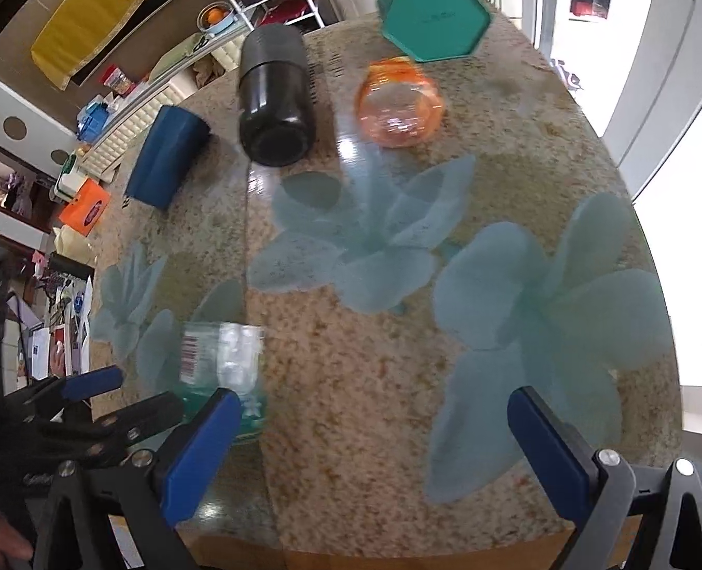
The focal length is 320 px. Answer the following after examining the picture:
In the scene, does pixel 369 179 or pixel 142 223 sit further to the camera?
pixel 142 223

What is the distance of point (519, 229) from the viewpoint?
0.196 metres

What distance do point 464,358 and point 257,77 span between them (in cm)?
28.2

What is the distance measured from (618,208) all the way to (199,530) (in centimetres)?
46.9

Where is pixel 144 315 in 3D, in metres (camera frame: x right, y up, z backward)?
(-0.232, -0.031, -0.302)

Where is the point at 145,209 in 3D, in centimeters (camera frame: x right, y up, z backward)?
(-27.6, 10.2, -35.4)

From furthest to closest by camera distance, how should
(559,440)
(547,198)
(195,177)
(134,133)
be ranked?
1. (134,133)
2. (195,177)
3. (547,198)
4. (559,440)

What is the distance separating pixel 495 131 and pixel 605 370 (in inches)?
7.90

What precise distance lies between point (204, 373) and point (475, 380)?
0.560 ft

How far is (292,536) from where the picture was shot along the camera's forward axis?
191mm

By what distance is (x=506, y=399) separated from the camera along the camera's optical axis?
172 mm

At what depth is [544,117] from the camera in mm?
208

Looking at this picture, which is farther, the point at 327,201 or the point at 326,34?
the point at 326,34

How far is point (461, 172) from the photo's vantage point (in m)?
0.220

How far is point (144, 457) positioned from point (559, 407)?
213 millimetres

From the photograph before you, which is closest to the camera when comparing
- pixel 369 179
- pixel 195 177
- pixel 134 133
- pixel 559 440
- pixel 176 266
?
pixel 559 440

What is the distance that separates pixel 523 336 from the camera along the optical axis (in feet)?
0.585

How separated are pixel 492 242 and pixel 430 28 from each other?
0.711ft

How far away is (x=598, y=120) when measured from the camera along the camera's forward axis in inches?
31.12

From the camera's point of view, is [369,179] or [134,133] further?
[134,133]

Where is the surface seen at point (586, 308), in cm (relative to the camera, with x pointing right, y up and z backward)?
(15.4, -1.4, -16.7)

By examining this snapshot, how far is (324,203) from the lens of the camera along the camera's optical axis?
25.2 cm

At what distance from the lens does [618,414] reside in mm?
140
